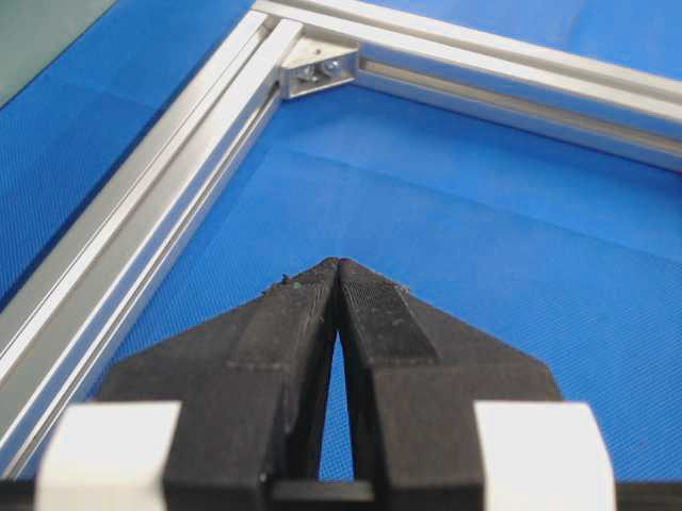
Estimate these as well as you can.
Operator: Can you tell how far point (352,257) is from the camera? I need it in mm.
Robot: Approximately 273mm.
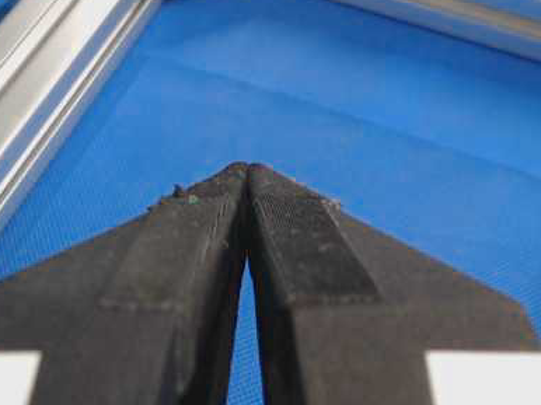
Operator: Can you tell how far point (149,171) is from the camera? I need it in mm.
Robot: Approximately 278mm.
